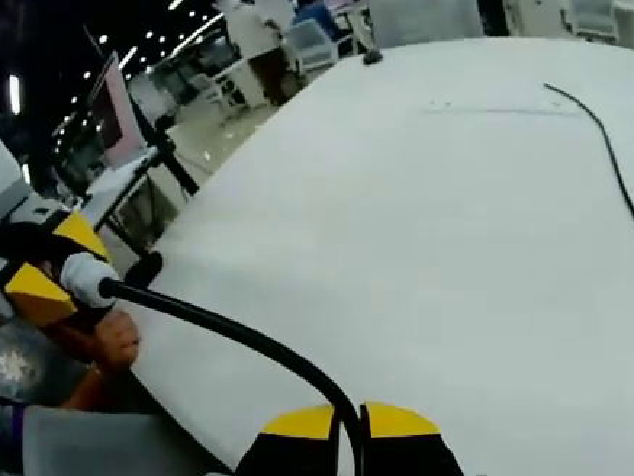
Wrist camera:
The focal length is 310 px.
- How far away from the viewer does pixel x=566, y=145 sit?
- 28.5 centimeters
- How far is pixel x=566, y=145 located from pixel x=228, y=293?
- 47.7 centimeters
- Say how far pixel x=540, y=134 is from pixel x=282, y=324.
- 41.2 centimeters
